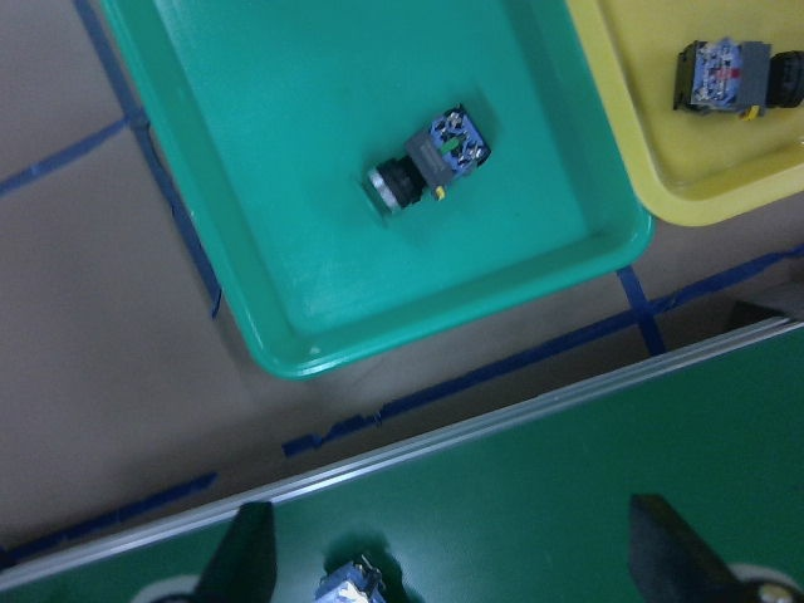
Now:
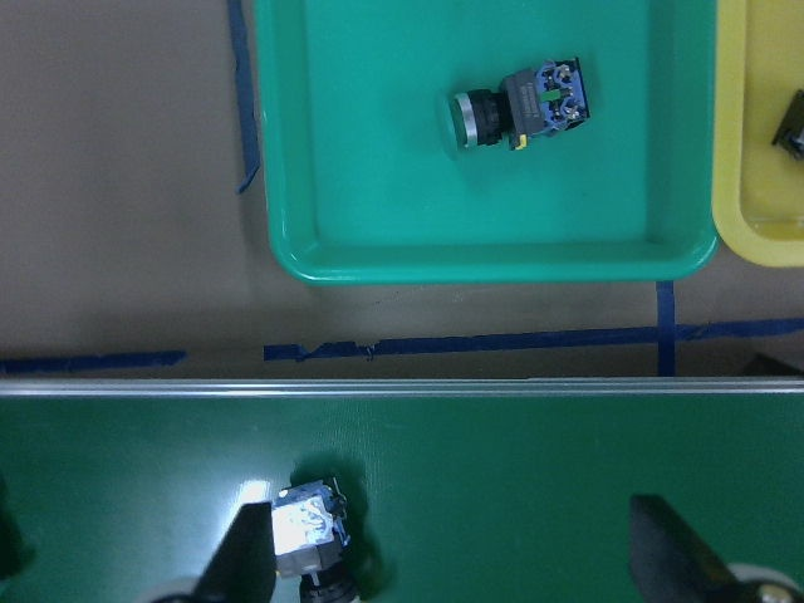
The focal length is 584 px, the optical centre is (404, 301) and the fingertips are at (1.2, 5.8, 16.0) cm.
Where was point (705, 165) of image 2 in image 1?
[615, 153]
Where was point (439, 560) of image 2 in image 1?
[482, 600]
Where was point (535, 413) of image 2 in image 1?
[531, 437]
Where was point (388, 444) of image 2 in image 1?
[401, 509]
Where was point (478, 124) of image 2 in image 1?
[394, 193]
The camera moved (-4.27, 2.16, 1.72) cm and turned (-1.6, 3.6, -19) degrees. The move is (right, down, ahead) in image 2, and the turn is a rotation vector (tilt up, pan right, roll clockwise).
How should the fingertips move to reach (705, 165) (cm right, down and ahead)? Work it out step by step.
In image 1: (615, 153)
Lens distortion: small
Corrected for the turn = (615, 153) rotated by (1.6, -3.6, 19) degrees = (614, 209)
Shift in x = 614 - 705 = -91 px
Pixels from centre = 614 - 404 = 210 px
Depth = (focal length · move right - pixels from centre · move ahead) / shift = (584 · (-4.27) - 210 · 1.72) / (-91) = (-2493.68 - 361.2) / (-91) = -2854.88 / (-91) = 31.4 cm
Right of the camera = (x - centre x) · depth / focal length = (705 - 404) · 31.4 / 584 = 16.2 cm
Down from the camera = (y - centre y) · depth / focal length = (165 - 301) · 31.4 / 584 = -7.3 cm
From the fingertips = (right, down, depth) - fingertips = (16.2, -7.3, 31.4) - (1.2, 5.8, 16.0) = (15.0, -13.1, 15.4) cm
Between the fingers? no
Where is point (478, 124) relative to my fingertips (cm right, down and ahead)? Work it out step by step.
In image 1: (394, 193)
Lens distortion: small
Corrected for the turn = (394, 193) rotated by (1.6, -3.6, 19) degrees = (396, 173)
Shift in x = 396 - 478 = -82 px
Pixels from centre = 396 - 404 = -8 px
Depth = (focal length · move right - pixels from centre · move ahead) / shift = (584 · (-4.27) - (-8) · 1.72) / (-82) = (-2493.68 - (-13.76)) / (-82) = -2479.92 / (-82) = 30.2 cm
Right of the camera = (x - centre x) · depth / focal length = (478 - 404) · 30.2 / 584 = 3.8 cm
Down from the camera = (y - centre y) · depth / focal length = (124 - 301) · 30.2 / 584 = -9.2 cm
From the fingertips = (right, down, depth) - fingertips = (3.8, -9.2, 30.2) - (1.2, 5.8, 16.0) = (2.6, -15.0, 14.2) cm
Between the fingers? no
